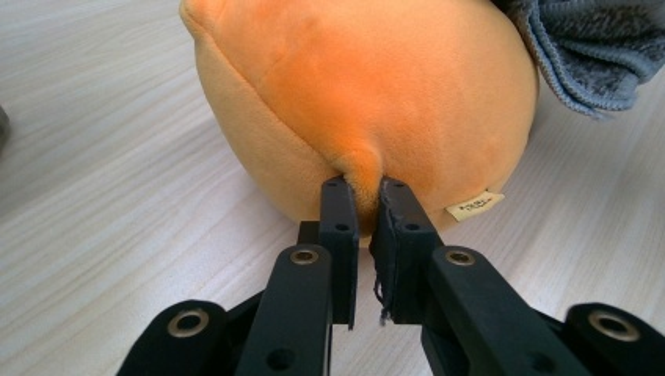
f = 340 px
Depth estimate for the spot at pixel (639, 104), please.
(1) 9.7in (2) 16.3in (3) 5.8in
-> 1
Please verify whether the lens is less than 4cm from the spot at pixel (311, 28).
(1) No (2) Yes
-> 1
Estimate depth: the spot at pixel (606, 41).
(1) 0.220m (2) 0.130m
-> 2
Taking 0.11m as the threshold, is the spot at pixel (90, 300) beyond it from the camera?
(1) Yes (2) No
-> 1
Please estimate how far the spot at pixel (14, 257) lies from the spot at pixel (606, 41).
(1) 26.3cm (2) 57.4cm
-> 1
